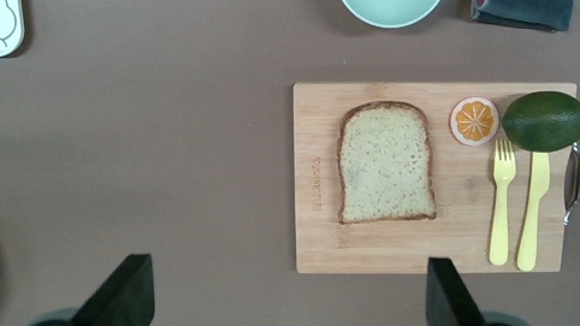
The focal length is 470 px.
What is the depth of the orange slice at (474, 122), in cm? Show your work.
True size ≈ 5.6 cm
Edges: (474, 98), (474, 144)
Size in the image = 144 - 98 = 46 px
Distance from the camera = focal length · true size / size in the image = 470 · 5.6 / 46 = 57.2 cm
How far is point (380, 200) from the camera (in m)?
0.565
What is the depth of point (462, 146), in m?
0.552
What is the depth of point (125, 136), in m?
0.571
